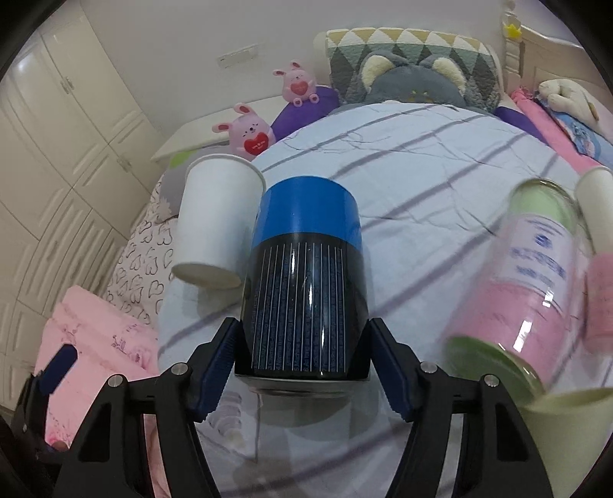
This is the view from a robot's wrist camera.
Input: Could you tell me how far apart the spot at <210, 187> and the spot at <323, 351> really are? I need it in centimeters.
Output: roughly 14 centimeters
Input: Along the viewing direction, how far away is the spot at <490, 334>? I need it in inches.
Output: About 3 inches.
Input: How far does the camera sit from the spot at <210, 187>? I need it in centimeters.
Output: 16 centimeters, roughly.
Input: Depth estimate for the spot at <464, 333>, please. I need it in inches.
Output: About 3 inches.
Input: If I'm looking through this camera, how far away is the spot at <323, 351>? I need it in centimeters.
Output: Roughly 9 centimeters from the viewpoint.
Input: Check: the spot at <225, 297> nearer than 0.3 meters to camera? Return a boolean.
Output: True
